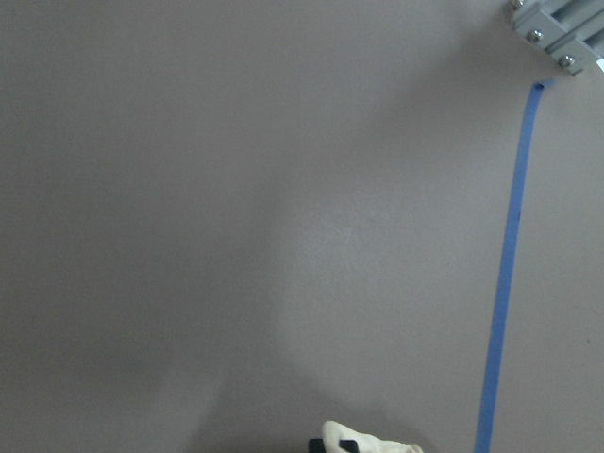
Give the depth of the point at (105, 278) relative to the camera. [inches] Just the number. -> 6.8
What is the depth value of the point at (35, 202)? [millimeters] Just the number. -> 168
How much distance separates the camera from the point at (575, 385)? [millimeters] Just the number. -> 259
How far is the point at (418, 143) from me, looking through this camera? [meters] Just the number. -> 0.253
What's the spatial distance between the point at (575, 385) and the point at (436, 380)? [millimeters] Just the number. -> 103
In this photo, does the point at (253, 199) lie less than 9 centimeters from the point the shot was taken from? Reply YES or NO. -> NO
